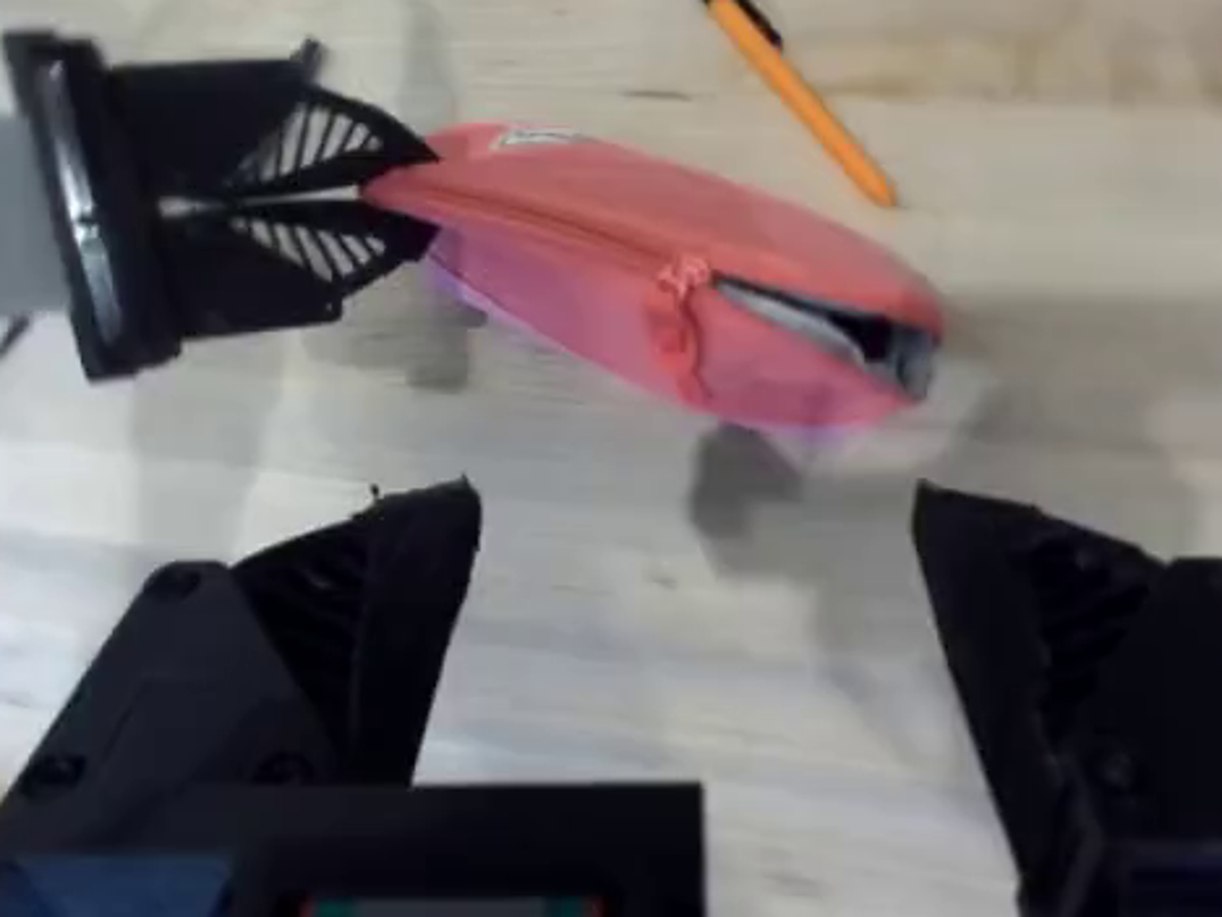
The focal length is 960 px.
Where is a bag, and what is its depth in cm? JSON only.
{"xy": [599, 254], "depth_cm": 32.3}
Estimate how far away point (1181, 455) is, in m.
0.371
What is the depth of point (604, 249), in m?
0.321
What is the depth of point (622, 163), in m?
0.355
